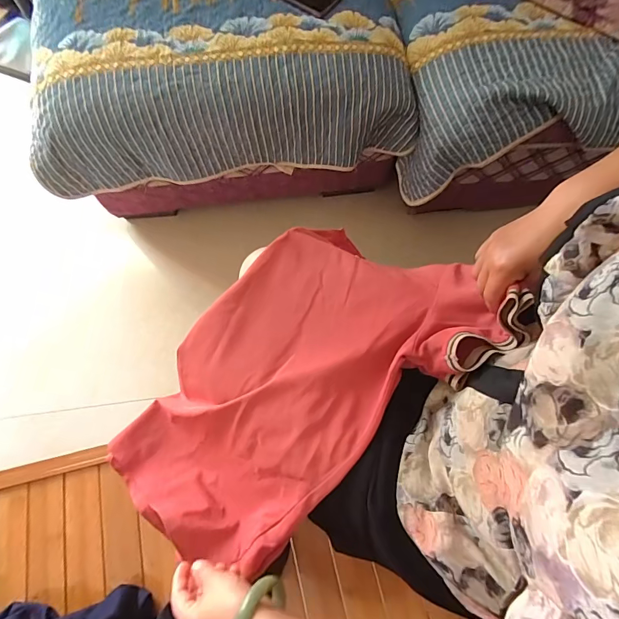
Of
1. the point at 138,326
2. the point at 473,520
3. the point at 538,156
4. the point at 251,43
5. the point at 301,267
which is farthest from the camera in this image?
the point at 138,326

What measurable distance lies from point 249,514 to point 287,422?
0.154 meters

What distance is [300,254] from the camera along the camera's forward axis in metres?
0.507

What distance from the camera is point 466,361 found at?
1.342 ft

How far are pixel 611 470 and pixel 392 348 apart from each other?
25.8cm

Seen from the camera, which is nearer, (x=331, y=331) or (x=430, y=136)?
(x=331, y=331)

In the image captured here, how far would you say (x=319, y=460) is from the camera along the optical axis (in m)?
0.423

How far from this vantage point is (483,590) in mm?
347

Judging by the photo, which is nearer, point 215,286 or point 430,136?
point 430,136

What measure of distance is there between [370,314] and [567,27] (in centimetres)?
72.1

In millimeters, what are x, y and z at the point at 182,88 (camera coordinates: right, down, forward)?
(-222, -387, 681)

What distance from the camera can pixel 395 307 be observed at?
46.7cm

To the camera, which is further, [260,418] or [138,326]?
[138,326]

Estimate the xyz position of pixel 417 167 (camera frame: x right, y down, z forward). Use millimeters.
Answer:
(230, -303, 830)

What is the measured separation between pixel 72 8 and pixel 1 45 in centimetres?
77.5

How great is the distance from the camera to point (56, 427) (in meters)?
0.870

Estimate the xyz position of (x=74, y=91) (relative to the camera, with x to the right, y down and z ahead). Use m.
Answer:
(-0.411, -0.383, 0.683)

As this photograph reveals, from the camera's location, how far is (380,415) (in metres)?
0.428

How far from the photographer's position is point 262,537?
45.4cm

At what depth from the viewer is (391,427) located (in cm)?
44.6

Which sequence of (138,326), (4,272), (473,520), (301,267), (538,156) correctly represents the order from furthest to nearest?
(4,272) > (138,326) > (538,156) > (301,267) > (473,520)

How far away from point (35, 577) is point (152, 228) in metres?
0.768

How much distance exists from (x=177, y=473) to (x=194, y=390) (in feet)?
0.412
